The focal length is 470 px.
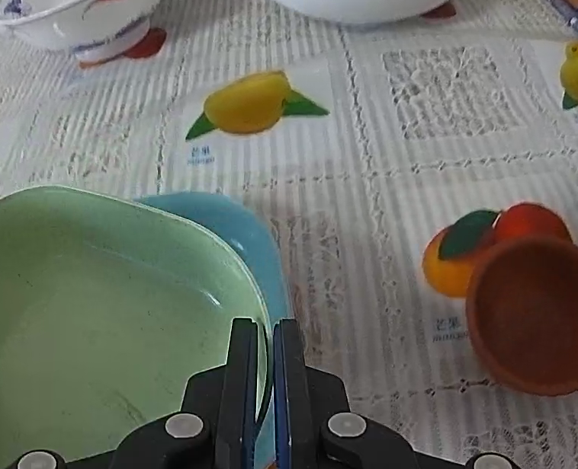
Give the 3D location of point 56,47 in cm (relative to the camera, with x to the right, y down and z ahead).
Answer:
(-18.3, -14.7, 31.7)

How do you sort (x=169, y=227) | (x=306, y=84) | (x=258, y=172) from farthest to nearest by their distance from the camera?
(x=306, y=84)
(x=258, y=172)
(x=169, y=227)

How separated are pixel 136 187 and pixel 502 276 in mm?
208

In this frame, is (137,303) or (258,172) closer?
(137,303)

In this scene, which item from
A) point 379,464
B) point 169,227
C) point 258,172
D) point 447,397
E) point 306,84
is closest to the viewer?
point 379,464

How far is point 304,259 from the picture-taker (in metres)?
0.232

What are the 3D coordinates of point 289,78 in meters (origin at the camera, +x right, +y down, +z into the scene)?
(0.001, -0.104, 0.302)

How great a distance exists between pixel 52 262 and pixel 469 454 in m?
0.186

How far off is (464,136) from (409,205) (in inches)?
2.41

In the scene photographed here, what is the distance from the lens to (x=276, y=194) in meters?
0.256

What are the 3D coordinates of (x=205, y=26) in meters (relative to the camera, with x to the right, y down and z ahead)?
(-0.070, -0.177, 0.367)

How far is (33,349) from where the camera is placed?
0.153 meters

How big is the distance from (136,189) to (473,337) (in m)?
0.205

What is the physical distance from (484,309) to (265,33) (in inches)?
10.62

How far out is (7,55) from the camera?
1.344 ft

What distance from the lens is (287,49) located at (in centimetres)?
32.9

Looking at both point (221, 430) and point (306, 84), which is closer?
point (221, 430)

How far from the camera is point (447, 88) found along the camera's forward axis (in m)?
0.283

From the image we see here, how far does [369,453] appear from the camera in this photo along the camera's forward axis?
0.070m

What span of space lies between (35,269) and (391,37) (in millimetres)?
282

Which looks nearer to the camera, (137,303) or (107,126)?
(137,303)

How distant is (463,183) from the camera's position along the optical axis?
0.243 m

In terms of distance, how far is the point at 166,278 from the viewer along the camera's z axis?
0.156 metres
